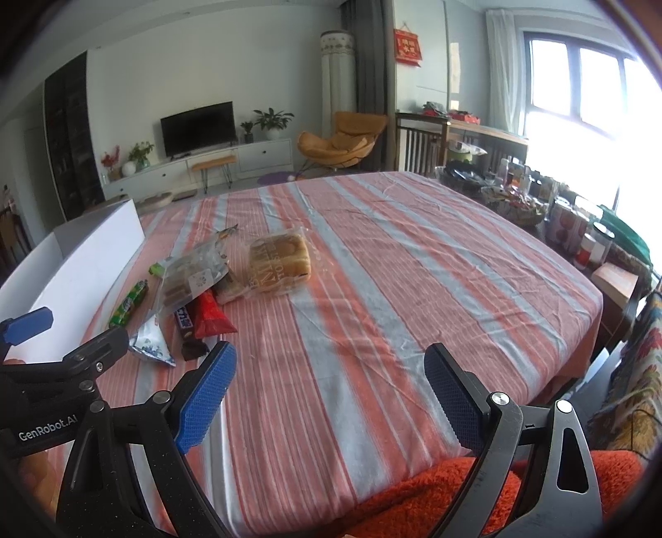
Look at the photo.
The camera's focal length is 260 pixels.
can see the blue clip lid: No.
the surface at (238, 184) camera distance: 247.6 cm.
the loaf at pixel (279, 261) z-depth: 28.8 cm.
